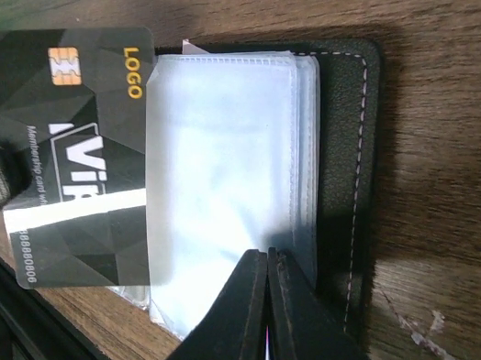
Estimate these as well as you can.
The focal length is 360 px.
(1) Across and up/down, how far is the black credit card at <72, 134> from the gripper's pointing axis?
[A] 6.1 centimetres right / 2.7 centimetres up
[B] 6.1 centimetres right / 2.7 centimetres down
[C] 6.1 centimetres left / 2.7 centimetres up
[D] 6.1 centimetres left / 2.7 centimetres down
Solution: C
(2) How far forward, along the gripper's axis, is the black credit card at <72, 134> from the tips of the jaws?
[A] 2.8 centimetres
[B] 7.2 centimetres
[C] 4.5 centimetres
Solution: A
